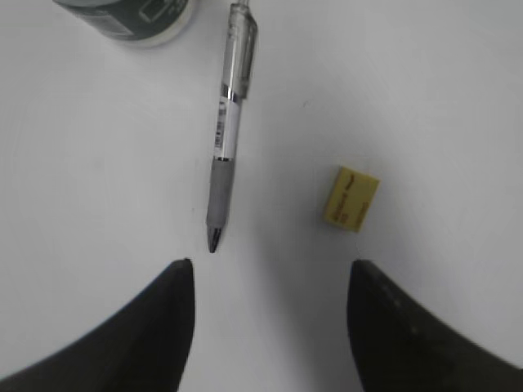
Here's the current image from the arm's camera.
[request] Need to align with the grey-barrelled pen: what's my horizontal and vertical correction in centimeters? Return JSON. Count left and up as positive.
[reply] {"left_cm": 1.3, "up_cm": 6.8}
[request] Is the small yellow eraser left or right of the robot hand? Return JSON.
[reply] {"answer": "right"}
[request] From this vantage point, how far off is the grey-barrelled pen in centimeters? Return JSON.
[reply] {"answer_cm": 20.9}
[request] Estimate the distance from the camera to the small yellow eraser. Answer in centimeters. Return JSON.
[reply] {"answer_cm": 21.8}
